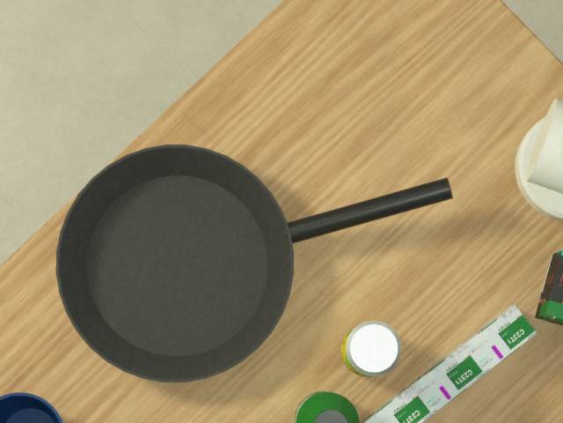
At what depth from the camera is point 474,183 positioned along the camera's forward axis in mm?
1811

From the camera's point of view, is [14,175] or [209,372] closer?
[209,372]

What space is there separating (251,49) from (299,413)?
15.87 inches

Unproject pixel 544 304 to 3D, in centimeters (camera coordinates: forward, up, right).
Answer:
(174.9, -9.3, 26.4)

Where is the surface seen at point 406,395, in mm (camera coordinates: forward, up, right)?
(1745, -183, 125)

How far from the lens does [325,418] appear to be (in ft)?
5.110

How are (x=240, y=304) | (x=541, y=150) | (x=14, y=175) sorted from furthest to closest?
1. (x=14, y=175)
2. (x=240, y=304)
3. (x=541, y=150)

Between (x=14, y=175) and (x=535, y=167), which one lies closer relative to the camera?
(x=535, y=167)

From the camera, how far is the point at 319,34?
5.988ft

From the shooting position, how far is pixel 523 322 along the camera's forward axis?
1753 millimetres

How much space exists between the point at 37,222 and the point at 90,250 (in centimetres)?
70.7

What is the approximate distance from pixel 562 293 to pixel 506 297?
8.7cm

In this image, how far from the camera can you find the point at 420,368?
179.2 centimetres

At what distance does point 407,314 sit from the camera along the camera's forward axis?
5.898 feet

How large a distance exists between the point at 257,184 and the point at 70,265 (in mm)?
206

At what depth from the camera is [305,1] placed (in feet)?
5.999

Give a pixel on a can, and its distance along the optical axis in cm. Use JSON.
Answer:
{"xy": [371, 349], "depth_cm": 166.0}

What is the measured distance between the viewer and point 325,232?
1.759 meters
